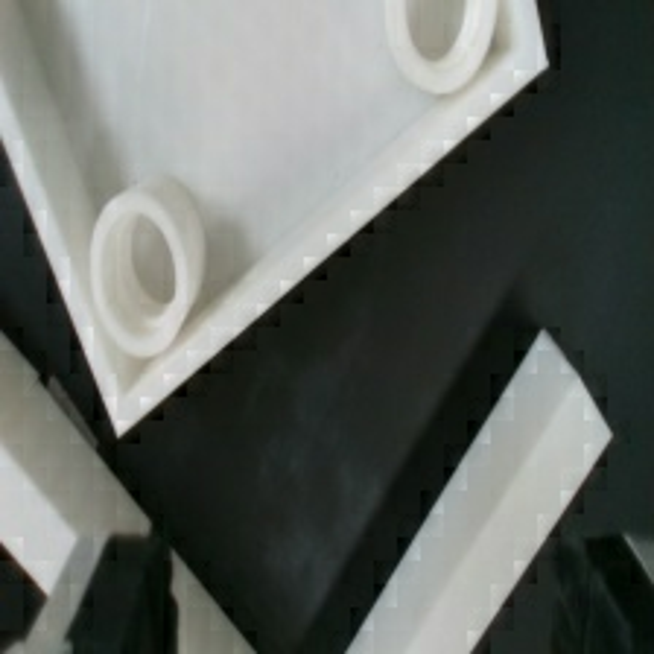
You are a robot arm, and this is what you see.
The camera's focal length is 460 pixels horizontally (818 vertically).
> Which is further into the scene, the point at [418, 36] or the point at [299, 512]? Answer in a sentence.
The point at [299, 512] is the farther one.
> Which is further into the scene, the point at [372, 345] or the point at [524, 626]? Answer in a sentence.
The point at [524, 626] is the farther one.
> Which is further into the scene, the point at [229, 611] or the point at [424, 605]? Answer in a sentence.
The point at [229, 611] is the farther one.
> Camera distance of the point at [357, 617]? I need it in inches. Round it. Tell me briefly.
Depth: 8 in.
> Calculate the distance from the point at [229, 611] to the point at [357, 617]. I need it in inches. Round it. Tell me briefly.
Just about 2 in.
